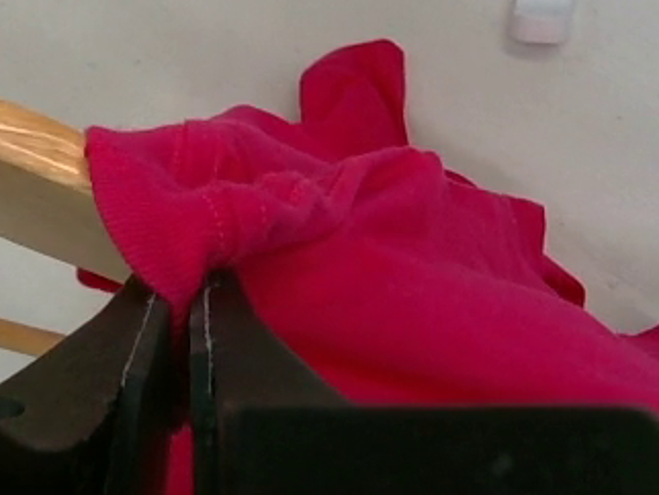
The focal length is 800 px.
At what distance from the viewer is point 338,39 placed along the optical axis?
1.591 feet

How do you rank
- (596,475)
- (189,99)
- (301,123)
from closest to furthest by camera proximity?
(596,475)
(301,123)
(189,99)

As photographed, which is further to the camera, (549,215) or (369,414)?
(549,215)

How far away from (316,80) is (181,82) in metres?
0.10

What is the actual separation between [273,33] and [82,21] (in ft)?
0.43

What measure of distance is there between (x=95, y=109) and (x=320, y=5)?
0.16 metres

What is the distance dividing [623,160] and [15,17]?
39.3cm

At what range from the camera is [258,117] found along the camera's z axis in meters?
0.45

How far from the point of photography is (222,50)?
1.618 ft

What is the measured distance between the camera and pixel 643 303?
440 mm

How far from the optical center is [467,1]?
47.9cm

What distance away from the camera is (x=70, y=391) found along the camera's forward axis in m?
0.08

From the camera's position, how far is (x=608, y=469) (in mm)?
36

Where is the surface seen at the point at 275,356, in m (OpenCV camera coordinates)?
(-0.006, 0.012, 0.093)

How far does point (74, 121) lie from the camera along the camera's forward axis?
1.630ft

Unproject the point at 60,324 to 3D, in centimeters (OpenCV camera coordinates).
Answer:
(-16.2, 4.6, 47.2)

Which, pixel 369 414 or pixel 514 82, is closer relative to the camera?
pixel 369 414

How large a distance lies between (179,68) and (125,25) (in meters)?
0.05

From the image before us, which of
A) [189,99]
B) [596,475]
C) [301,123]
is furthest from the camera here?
[189,99]

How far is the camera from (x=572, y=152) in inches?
18.01

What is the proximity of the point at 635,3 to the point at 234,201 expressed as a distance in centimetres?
40.7

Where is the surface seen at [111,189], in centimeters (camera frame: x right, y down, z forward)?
(-3.5, -0.9, 12.5)

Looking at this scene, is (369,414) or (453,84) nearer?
(369,414)
